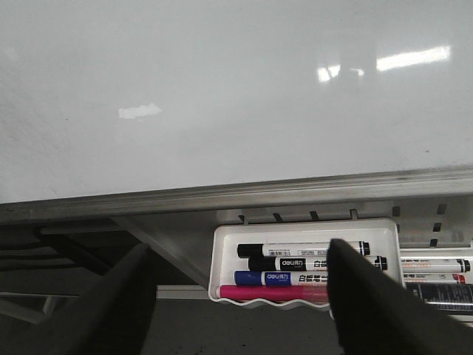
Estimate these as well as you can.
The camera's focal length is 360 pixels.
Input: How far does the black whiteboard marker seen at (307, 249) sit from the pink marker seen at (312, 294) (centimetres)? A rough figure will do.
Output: 5 centimeters
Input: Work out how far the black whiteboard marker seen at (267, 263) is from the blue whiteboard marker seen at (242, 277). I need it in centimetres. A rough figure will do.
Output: 3 centimeters
